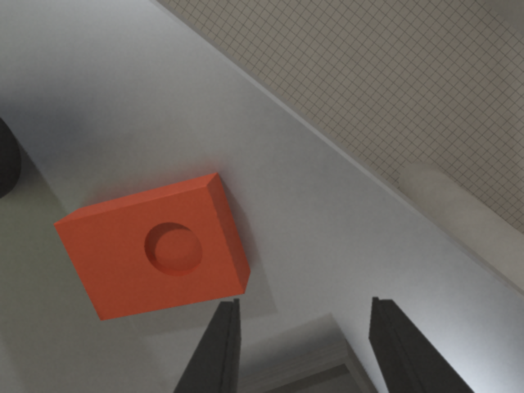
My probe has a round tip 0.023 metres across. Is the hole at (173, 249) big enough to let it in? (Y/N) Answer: Y.
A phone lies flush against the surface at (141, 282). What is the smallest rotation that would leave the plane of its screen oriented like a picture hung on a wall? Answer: 90°.
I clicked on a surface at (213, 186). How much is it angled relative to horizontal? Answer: 90°.
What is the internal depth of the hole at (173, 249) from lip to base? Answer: 0.006 metres.
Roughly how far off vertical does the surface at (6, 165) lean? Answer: 8°.
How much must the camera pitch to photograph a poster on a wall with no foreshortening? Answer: 70°.
